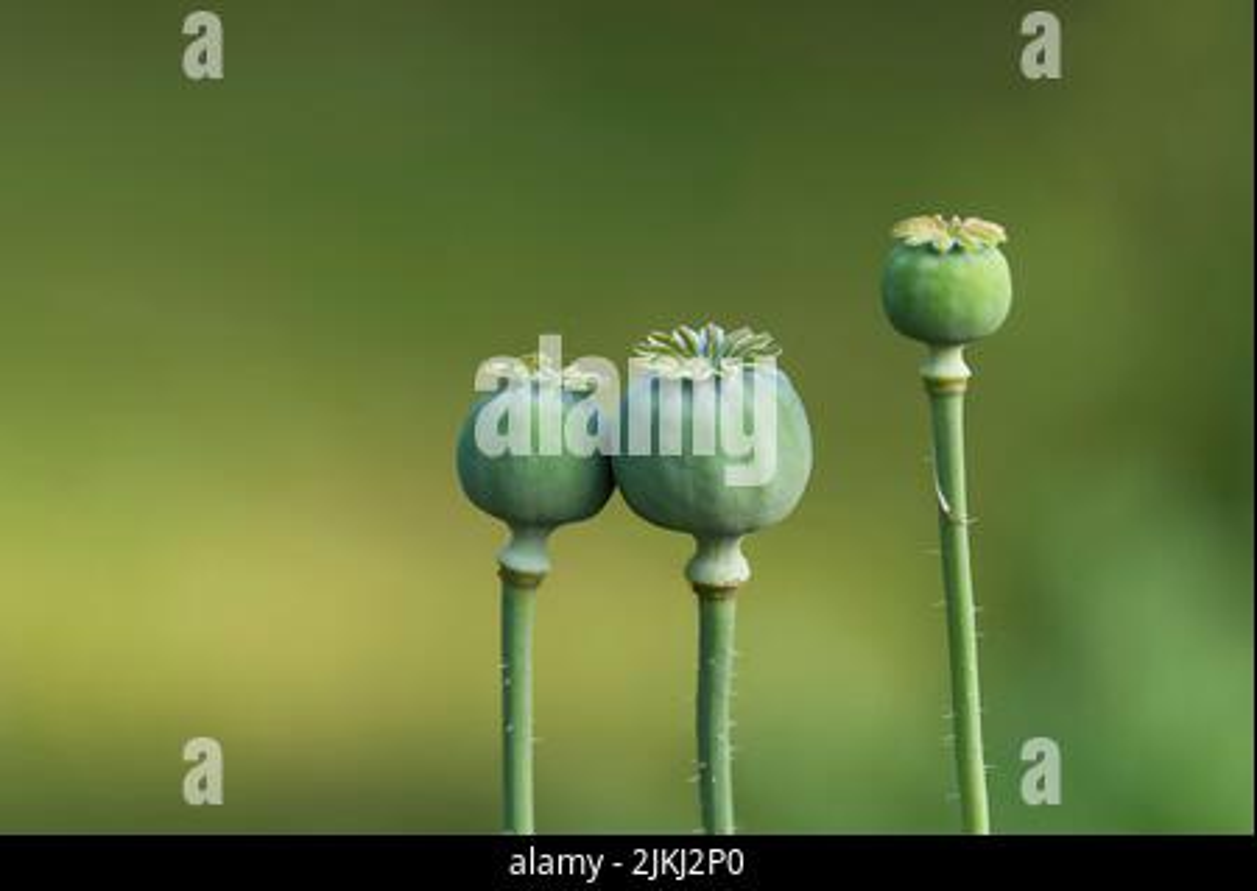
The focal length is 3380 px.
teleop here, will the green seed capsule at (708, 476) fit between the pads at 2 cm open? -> no
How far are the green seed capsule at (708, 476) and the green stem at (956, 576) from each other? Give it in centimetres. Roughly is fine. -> 6
